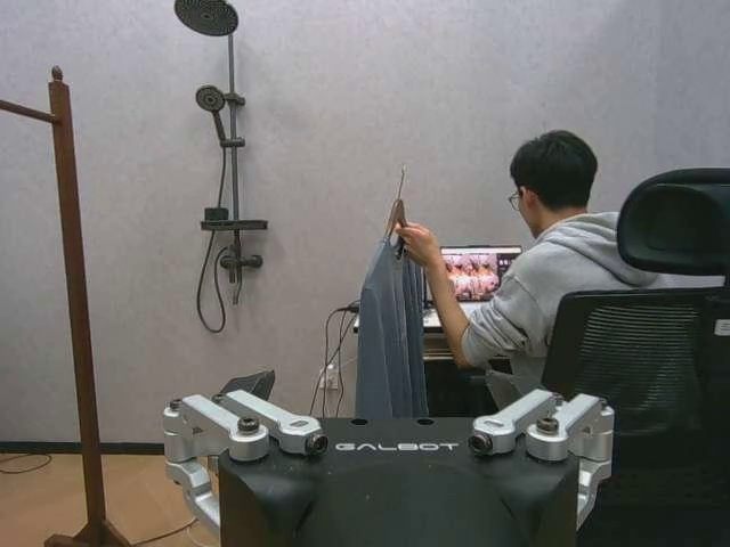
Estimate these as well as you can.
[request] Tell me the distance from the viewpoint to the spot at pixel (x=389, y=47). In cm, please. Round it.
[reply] approx. 195 cm
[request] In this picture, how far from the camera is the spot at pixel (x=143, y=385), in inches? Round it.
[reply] approx. 86 in
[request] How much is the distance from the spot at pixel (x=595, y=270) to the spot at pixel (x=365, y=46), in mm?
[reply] approx. 1506 mm
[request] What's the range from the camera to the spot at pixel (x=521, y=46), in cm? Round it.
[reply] approx. 190 cm
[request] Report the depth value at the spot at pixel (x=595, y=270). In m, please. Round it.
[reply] approx. 0.93 m
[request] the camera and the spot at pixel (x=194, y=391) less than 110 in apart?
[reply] yes
